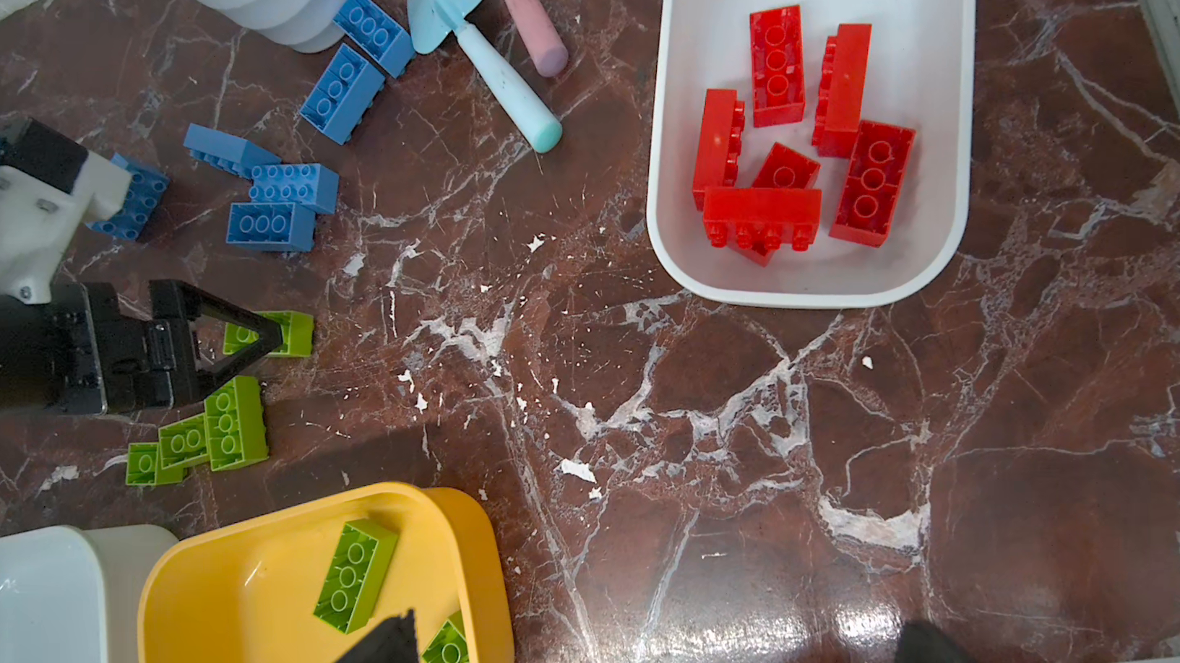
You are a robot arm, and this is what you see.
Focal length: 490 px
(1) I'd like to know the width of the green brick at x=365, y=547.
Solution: 3.7 centimeters
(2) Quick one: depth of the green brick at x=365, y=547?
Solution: 34.1 centimeters
